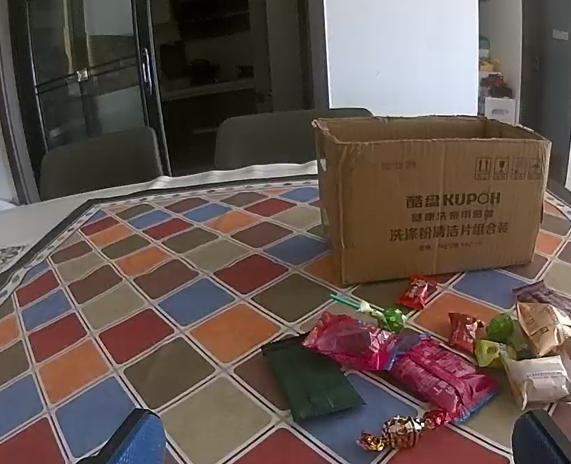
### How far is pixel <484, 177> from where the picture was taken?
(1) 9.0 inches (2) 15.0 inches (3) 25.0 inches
(2)

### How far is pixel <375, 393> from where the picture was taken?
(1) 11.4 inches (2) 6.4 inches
(1)

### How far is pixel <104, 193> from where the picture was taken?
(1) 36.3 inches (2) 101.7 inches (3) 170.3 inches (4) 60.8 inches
(1)

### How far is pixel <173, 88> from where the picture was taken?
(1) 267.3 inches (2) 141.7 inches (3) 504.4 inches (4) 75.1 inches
(2)

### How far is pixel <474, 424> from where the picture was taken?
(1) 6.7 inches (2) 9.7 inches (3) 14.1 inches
(2)

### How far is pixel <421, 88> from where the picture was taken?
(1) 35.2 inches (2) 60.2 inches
(2)

